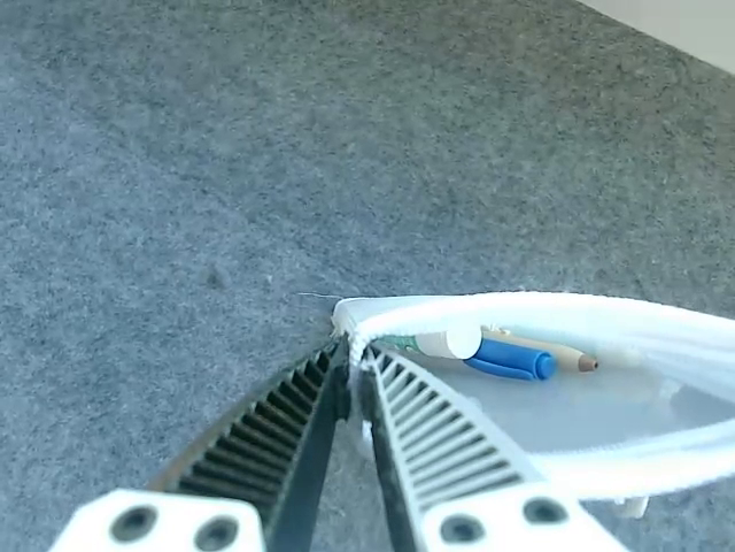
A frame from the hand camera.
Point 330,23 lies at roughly fifteen inches from the camera.
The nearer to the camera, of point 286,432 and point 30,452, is point 286,432.
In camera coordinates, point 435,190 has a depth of thirteen inches.
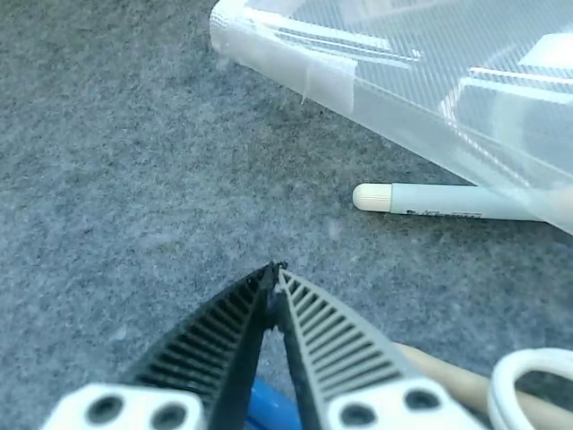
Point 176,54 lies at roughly ten inches from the camera.
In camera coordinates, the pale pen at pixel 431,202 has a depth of seven inches.
